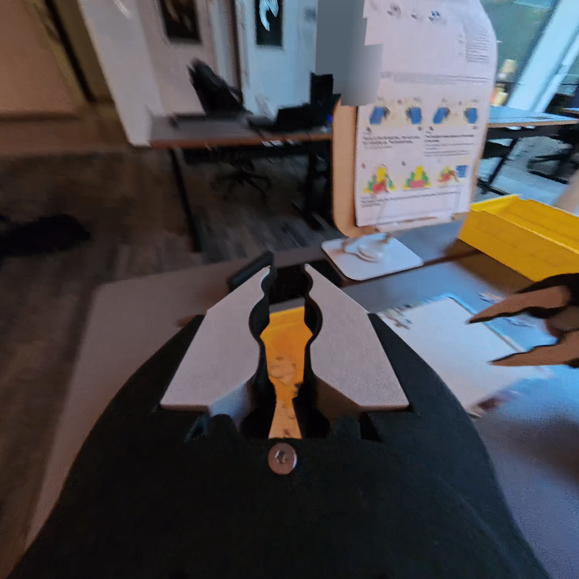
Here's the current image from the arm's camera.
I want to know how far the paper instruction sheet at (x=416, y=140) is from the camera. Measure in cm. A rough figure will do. 44 cm.
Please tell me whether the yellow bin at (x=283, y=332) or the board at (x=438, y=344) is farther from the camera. The board is the farther one.
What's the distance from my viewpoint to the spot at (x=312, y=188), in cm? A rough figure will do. It's about 211 cm away.
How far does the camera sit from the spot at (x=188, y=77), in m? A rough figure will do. 3.26 m from the camera.
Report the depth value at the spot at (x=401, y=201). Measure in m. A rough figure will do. It's roughly 0.48 m from the lens.
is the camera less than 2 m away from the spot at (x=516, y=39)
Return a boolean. false
